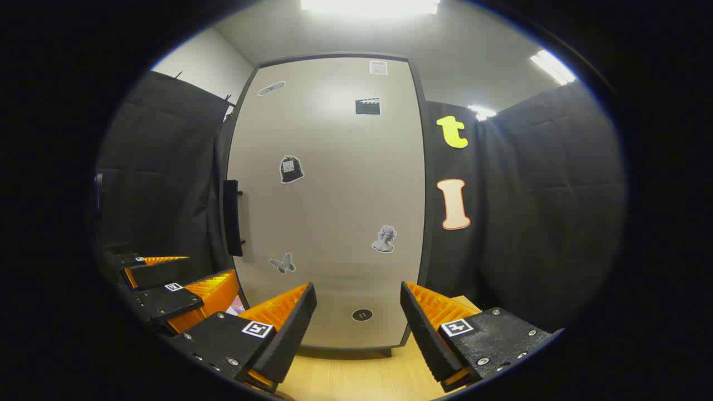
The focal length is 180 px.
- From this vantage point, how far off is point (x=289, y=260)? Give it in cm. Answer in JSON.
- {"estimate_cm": 28.1}
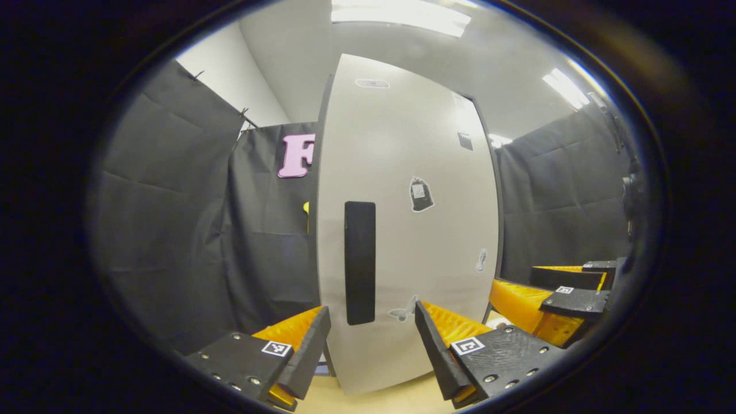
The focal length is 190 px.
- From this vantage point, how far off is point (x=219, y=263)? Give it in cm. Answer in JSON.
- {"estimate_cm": 72.6}
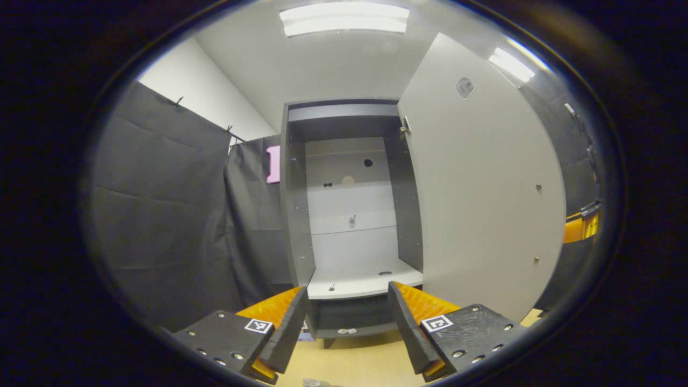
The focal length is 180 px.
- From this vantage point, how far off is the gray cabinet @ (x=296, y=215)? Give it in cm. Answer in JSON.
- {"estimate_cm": 49.7}
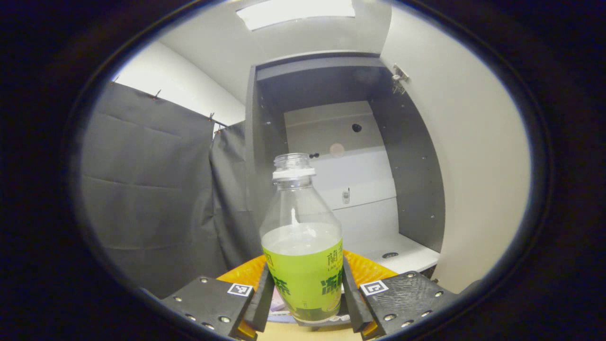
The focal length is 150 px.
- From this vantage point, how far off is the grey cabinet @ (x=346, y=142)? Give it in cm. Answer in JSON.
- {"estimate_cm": 39.4}
